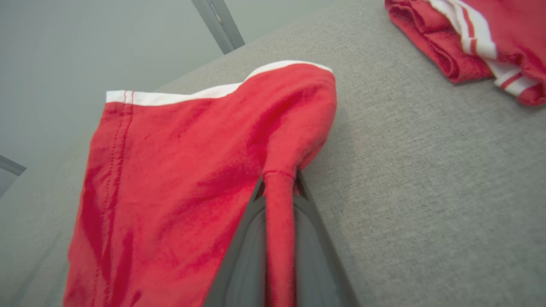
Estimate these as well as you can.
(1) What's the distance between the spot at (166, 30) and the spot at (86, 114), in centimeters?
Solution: around 43.9 cm
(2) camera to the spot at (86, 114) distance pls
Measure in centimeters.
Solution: around 72.6 cm
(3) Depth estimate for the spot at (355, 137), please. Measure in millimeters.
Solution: around 149 mm
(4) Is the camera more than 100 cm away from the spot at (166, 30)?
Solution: no
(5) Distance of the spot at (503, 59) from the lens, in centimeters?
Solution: around 12.5 cm
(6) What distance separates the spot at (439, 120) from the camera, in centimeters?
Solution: around 13.4 cm
